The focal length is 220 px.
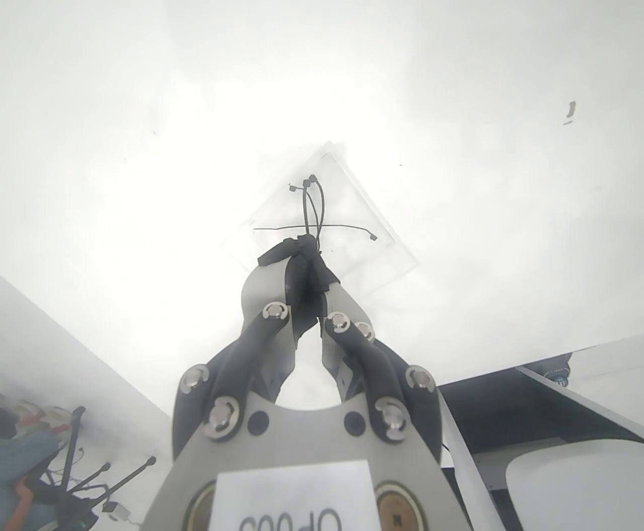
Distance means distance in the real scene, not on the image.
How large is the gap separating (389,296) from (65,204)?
28.9 cm

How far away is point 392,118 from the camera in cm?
14.4

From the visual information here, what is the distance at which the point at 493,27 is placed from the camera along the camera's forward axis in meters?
0.123

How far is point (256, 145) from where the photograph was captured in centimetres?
15.8

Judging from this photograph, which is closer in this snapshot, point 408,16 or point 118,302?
point 408,16

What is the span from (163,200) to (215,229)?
4.5cm

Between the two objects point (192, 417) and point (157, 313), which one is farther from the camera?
point (157, 313)

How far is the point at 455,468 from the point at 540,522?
0.437 ft

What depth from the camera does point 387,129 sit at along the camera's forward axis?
0.482 feet

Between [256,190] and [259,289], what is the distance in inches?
3.71

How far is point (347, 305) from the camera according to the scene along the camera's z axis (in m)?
0.104

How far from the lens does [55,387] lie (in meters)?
1.539

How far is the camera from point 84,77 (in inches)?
5.94

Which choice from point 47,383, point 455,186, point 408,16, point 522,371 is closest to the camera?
point 408,16

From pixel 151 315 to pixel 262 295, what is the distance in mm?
197

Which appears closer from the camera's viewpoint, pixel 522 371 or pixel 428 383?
pixel 428 383

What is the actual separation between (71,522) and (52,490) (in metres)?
0.277

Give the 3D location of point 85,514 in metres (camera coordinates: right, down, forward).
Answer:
(-1.706, 1.903, 1.701)

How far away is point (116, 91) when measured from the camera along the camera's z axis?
0.152 m

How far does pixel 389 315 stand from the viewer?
0.207 m

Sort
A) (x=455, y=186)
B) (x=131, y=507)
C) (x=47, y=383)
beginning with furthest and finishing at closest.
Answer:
(x=131, y=507)
(x=47, y=383)
(x=455, y=186)

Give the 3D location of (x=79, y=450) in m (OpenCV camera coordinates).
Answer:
(-1.946, 1.578, 1.895)

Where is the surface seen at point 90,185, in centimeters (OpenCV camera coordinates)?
(-17.7, -6.3, 18.1)
